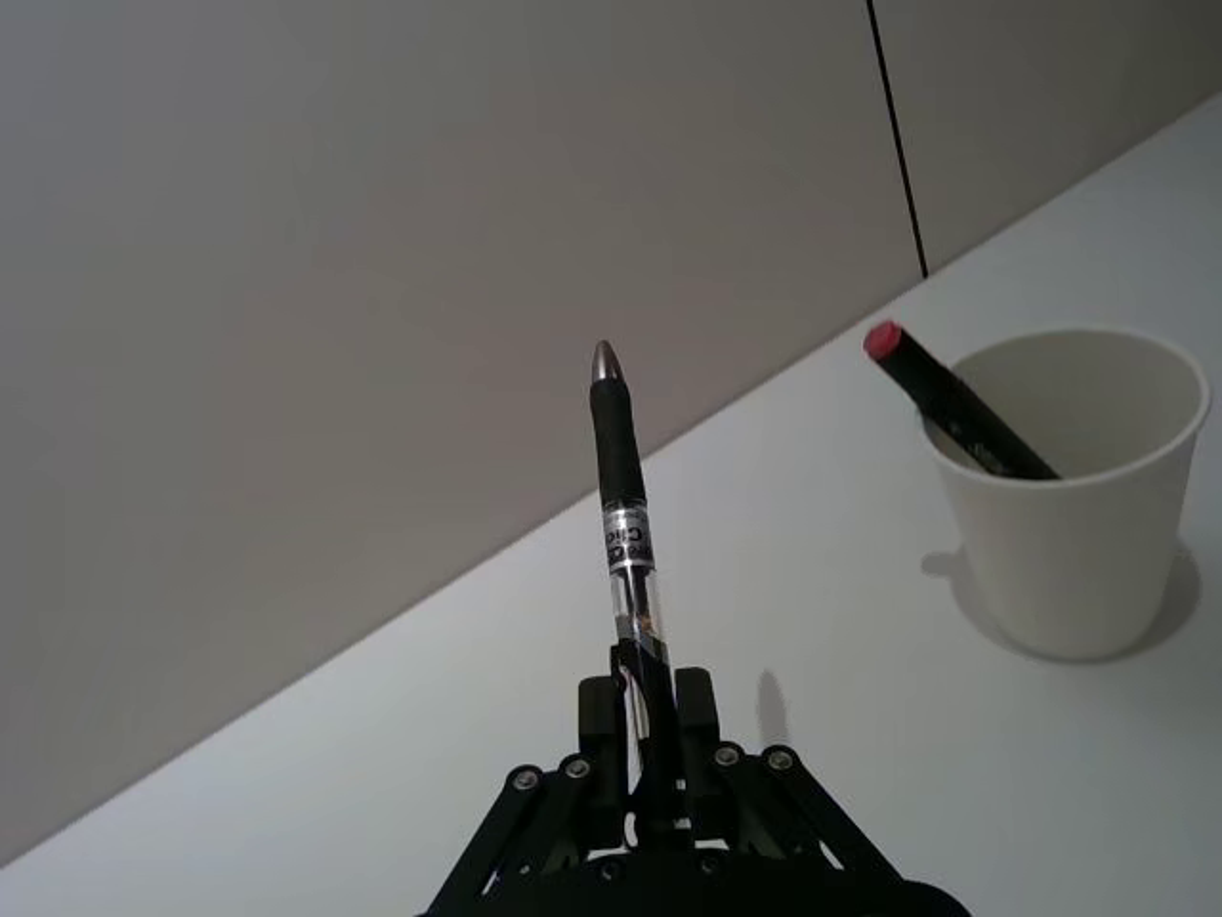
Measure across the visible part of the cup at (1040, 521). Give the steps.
True size ≈ 12.3 cm
Edge pixels: (1013, 638), (1085, 329)
Apparent size = √((1085 − 1013)² + (638 − 329)²) = 317 px
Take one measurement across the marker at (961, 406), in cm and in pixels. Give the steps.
True size ≈ 1.6 cm
Edge pixels: (940, 428), (974, 394)
Apparent size = √((974 − 940)² + (428 − 394)²) = 48 px
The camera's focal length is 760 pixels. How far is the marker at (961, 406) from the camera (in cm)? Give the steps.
Distance = focal length × true size ÷ apparent size = 760 × 1.6 ÷ 48 = 25.3 cm
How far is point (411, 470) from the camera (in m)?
0.456
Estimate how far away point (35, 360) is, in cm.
35.9
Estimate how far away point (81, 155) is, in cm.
33.6
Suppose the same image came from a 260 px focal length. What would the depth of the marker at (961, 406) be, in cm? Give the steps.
Distance = focal length × true size ÷ apparent size = 260 × 1.6 ÷ 48 = 8.7 cm
